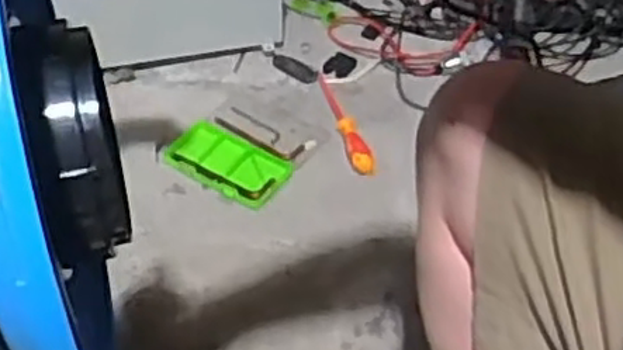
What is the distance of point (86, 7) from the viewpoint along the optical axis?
1.394m

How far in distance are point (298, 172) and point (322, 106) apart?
156 millimetres

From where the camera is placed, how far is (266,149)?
1.382 meters

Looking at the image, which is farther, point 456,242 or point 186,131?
point 186,131

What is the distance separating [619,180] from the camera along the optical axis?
66.2 centimetres

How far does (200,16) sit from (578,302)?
3.187 feet

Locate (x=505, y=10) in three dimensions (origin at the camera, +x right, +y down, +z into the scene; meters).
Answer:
(0.321, -0.276, 1.524)

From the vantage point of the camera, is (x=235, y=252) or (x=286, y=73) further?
(x=286, y=73)

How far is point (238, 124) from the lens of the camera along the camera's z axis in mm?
1427

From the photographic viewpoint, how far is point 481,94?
27.70 inches

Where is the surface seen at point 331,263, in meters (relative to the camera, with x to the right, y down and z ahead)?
(0.024, 0.119, 1.230)

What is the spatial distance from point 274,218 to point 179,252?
0.480ft

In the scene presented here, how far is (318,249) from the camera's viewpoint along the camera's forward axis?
1.256m

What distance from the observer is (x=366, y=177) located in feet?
4.400

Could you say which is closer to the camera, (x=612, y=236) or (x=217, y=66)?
(x=612, y=236)

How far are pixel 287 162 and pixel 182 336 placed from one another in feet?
1.175

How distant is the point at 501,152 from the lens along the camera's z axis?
2.239 feet

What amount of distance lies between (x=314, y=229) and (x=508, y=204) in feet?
2.017

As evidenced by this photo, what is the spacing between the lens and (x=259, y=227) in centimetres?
128.0

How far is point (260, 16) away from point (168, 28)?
0.526 feet

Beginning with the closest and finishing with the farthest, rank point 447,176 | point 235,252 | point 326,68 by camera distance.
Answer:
1. point 447,176
2. point 235,252
3. point 326,68

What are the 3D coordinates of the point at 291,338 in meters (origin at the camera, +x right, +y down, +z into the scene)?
(-0.027, 0.206, 1.154)

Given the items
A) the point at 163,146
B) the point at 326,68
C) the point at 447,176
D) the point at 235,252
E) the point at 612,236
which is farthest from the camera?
the point at 326,68
